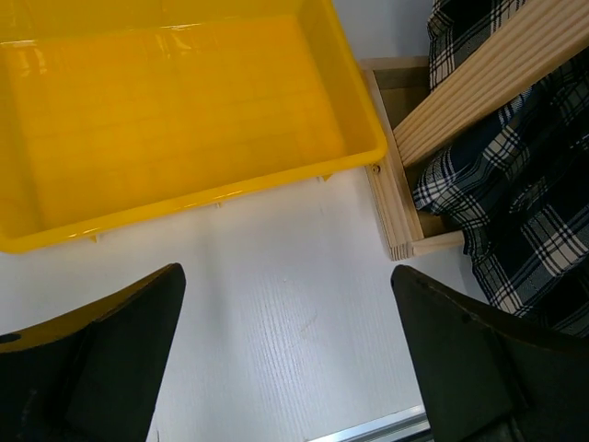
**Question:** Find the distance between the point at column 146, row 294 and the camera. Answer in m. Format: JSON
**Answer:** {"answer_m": 0.109}

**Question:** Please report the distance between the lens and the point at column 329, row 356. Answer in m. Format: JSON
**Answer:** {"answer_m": 0.383}

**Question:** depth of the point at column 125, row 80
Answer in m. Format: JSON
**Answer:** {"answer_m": 0.387}

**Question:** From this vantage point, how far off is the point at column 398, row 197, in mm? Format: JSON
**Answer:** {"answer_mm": 386}

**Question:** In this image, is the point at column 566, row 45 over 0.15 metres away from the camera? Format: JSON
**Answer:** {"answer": true}

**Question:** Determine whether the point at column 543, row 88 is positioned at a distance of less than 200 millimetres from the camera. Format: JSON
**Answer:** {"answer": false}

